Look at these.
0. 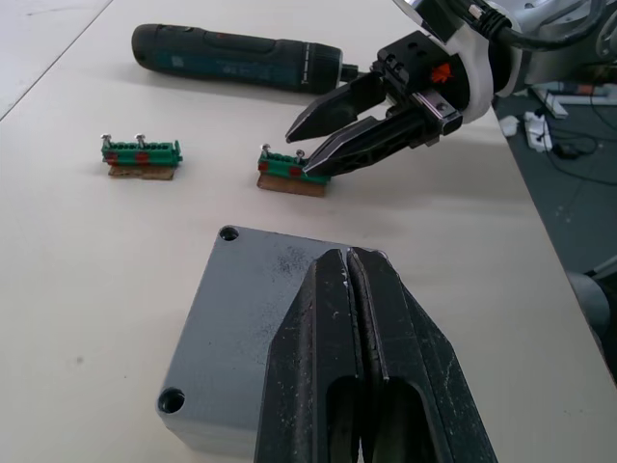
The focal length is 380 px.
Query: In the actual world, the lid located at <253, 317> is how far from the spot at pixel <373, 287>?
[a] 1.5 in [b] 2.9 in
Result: [b]
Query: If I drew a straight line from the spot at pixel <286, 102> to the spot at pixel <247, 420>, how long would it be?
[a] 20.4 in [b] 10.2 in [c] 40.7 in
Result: [b]
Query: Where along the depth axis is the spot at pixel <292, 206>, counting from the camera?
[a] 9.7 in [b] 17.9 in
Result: [a]
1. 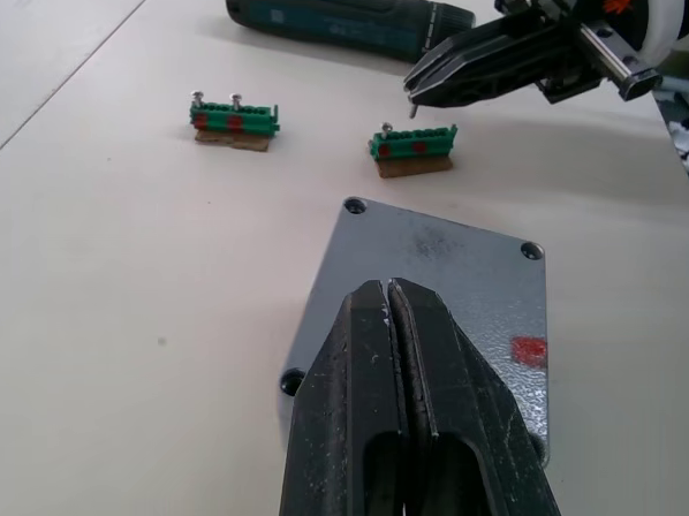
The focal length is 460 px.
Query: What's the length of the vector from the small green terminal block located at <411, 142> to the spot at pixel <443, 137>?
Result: 0.7 in
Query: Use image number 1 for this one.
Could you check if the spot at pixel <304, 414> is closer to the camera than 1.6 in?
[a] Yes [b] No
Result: [b]
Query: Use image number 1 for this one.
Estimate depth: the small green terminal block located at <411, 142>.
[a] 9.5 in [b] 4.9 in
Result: [a]
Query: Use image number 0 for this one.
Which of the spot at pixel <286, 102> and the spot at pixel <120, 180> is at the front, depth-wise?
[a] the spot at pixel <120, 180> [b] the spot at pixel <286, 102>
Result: [a]
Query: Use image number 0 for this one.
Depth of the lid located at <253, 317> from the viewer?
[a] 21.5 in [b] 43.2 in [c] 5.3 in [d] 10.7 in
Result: [c]
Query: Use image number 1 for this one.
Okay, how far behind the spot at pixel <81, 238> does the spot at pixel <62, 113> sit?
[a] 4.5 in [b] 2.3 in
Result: [b]
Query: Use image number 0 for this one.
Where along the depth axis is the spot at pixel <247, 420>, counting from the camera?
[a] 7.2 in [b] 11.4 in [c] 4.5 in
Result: [c]
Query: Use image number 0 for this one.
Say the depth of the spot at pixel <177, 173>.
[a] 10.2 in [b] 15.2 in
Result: [a]
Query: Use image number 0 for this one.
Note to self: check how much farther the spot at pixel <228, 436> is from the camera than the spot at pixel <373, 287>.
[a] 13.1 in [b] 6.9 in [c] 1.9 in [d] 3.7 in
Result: [c]
